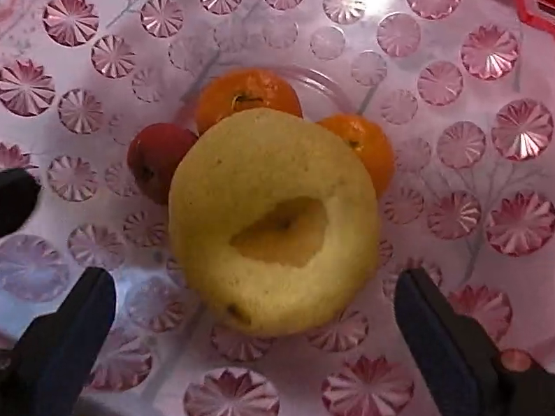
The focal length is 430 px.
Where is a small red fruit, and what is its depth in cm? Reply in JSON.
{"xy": [157, 150], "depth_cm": 16.8}
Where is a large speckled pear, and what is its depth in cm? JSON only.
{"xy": [274, 223], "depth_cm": 12.0}
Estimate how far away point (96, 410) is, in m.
0.100
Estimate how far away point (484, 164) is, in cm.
16.5
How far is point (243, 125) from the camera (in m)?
0.125
